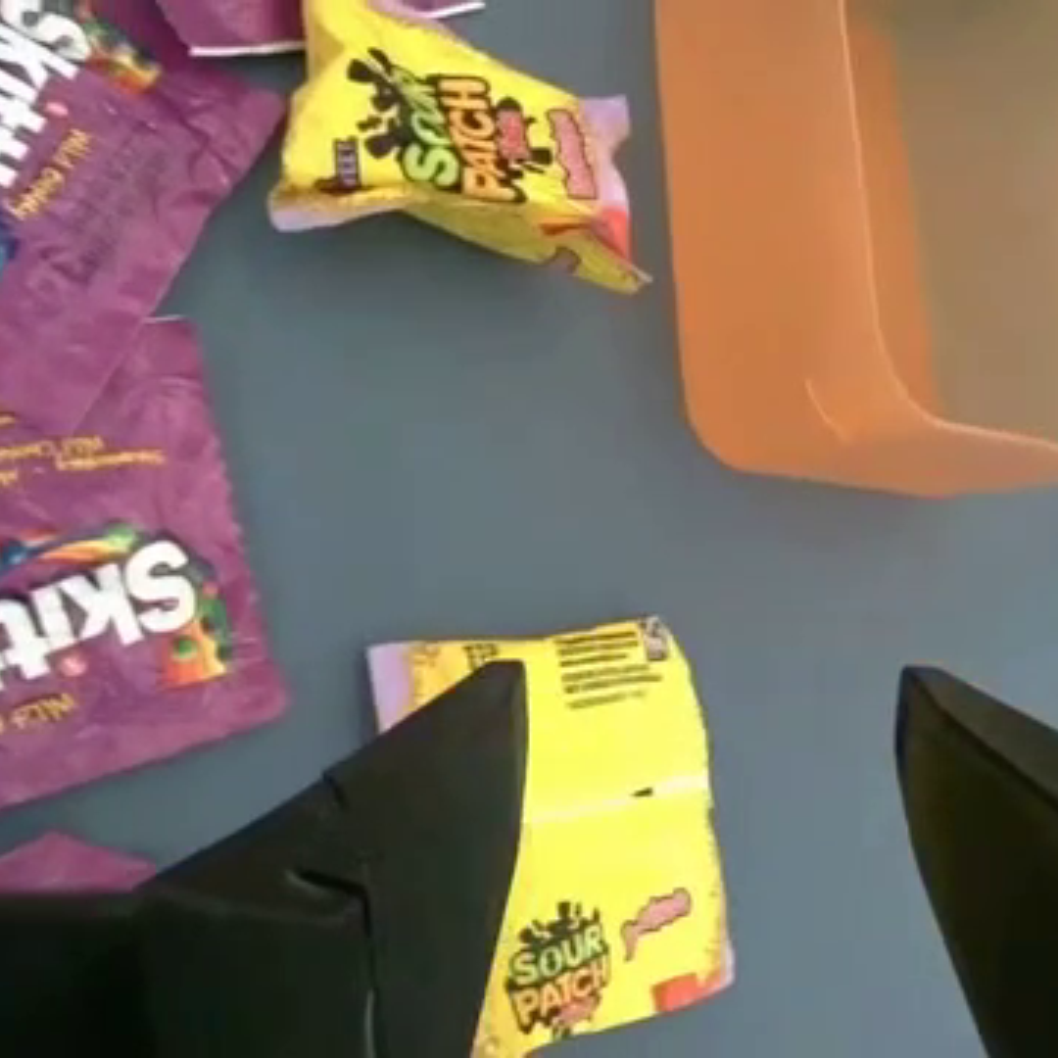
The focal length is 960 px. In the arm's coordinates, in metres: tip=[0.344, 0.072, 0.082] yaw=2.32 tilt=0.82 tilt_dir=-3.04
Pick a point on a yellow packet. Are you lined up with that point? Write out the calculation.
Yellow packet: at (565, 853)
Where the gripper would land if lowered straight down: (424, 734)
Gap right in the picture ~ 0.027 m
Gap up in the picture ~ -0.022 m
Picture right, in the arm's axes = (cos(yaw), sin(yaw)) = (cos(2.32), sin(2.32)) = (-0.681, 0.732)
Picture up, in the arm's axes = (-sin(yaw), cos(yaw)) = (-0.732, -0.681)
Move = gap right * picture right + gap up * picture up = 0.027 * (-0.681, 0.732) + (-0.022) * (-0.732, -0.681) = (-0.002, 0.035) m
Goal = tip + move = (0.344, 0.072) + (-0.002, 0.035) = (0.342, 0.107) m
Distance to move = sqrt((-0.002)**2 + 0.035**2) = 0.035 m
Lined up (within 0.02 m)? 0.035 >= 0.02, so no
